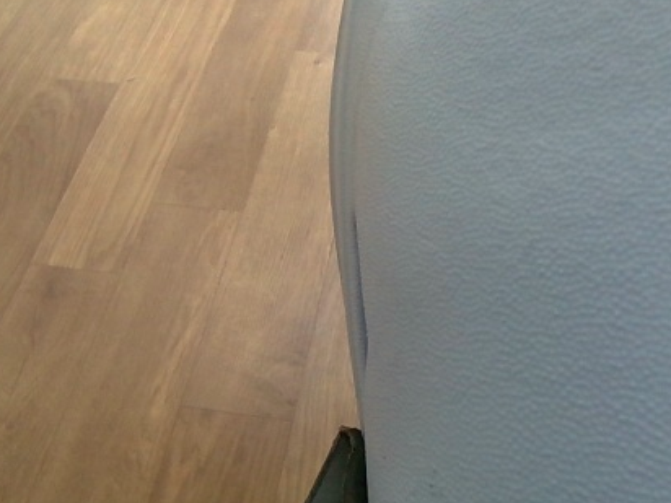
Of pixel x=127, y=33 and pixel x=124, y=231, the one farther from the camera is pixel x=127, y=33.
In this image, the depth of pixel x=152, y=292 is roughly 0.652 m.
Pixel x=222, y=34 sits 0.894 m from the camera.
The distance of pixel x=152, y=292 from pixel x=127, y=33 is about 0.436 m.
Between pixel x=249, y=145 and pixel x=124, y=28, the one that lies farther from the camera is pixel x=124, y=28.
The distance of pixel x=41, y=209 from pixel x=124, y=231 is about 0.117 m.
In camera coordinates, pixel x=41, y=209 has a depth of 0.734 m.
